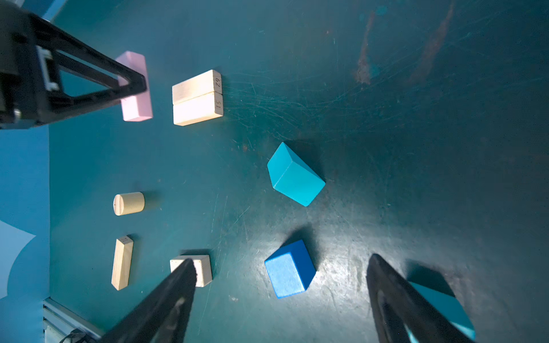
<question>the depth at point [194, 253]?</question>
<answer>254 millimeters</answer>
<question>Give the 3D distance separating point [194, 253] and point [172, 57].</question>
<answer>263 millimeters</answer>
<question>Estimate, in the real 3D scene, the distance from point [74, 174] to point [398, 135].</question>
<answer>635 millimeters</answer>
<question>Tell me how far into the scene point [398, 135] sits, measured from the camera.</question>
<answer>150 millimeters</answer>
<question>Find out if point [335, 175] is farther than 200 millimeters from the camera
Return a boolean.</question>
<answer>False</answer>
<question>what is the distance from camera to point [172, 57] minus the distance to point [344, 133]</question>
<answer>115 millimeters</answer>
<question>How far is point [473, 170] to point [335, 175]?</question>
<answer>91 millimeters</answer>
